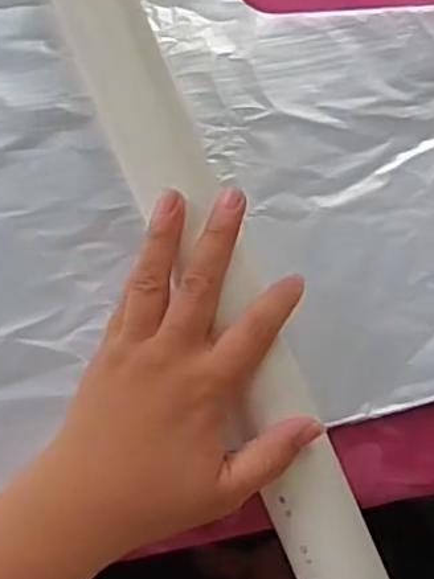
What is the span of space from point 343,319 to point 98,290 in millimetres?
124

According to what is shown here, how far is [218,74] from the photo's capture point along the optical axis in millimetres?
384

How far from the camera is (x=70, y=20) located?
0.357m

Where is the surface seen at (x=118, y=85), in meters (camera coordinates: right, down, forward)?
(-0.046, -0.097, 0.353)

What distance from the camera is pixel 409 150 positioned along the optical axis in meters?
0.388

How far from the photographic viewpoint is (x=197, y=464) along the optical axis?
314mm

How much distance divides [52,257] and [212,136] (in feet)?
0.330

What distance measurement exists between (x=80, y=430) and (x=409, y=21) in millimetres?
263

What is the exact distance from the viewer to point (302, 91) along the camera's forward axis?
38.4 centimetres

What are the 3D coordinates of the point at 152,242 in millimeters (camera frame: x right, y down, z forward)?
(-28, -21, 333)

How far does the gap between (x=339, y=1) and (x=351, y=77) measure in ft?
0.135

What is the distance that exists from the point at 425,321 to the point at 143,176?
0.520 ft

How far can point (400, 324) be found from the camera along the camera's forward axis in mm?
379

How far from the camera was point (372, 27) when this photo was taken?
387mm

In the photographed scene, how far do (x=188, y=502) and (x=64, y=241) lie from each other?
14.1 centimetres

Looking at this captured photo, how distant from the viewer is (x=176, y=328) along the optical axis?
1.069ft

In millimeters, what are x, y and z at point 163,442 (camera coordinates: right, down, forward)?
(-22, 63, 313)

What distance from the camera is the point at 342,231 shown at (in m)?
0.385
